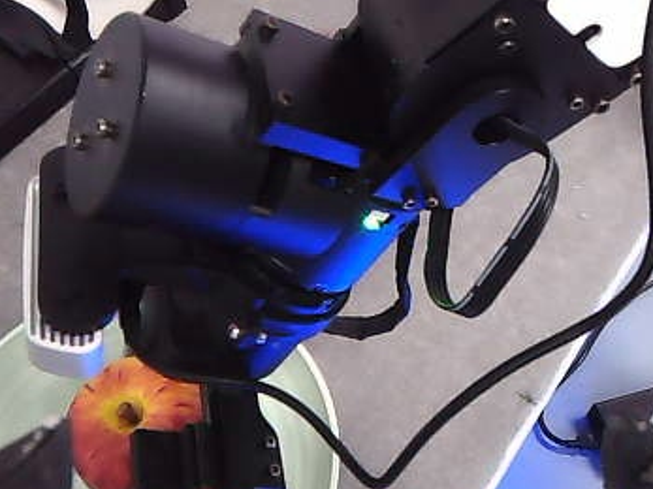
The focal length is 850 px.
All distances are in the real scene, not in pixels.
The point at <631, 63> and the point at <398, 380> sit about 11.0 inches from each other.
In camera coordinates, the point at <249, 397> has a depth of 13.5 inches.
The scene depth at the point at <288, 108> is 8.7 inches.
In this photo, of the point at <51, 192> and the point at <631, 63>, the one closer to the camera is the point at <631, 63>.
